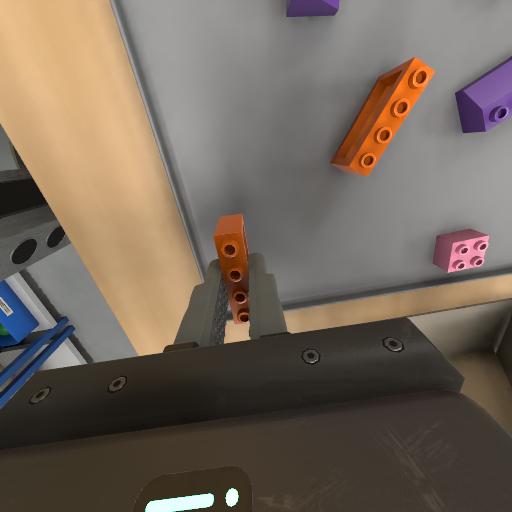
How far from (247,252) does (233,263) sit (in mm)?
34

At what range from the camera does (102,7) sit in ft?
0.462

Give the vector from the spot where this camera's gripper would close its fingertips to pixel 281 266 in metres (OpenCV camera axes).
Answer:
(0.037, 0.002, 0.071)

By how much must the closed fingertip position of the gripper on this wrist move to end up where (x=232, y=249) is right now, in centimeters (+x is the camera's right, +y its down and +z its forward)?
(-0.1, -1.2, -2.9)

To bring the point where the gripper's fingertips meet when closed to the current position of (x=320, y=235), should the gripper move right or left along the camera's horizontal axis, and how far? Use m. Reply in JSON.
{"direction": "right", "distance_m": 0.073}

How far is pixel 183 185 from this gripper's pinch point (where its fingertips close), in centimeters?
9.0

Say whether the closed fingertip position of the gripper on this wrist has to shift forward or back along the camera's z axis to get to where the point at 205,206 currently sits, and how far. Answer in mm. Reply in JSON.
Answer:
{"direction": "forward", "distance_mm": 42}

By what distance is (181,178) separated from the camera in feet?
0.599

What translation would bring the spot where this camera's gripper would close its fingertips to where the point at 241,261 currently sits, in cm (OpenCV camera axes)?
(0.3, -0.6, -2.4)

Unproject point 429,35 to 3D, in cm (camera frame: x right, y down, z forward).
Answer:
(11.8, -15.0, 15.1)

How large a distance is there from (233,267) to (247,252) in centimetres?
3.7

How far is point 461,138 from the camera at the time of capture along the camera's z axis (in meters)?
0.179

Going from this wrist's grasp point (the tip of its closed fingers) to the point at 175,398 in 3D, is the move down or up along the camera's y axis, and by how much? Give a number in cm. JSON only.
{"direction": "down", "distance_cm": 2.4}

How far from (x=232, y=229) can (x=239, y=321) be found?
0.059m

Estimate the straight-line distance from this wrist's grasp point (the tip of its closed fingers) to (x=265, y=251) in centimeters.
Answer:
6.8

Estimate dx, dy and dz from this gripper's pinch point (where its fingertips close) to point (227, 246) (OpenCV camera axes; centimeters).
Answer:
(-0.4, -1.4, -2.9)

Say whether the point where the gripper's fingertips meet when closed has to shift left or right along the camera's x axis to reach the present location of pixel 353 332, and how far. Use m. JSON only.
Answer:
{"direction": "right", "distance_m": 0.038}

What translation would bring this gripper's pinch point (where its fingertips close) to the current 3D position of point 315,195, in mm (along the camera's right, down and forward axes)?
(64, -62, 42)

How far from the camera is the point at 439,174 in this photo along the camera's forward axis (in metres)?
0.191

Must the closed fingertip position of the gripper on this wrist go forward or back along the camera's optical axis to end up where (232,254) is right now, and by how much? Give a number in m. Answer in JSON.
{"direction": "back", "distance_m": 0.031}
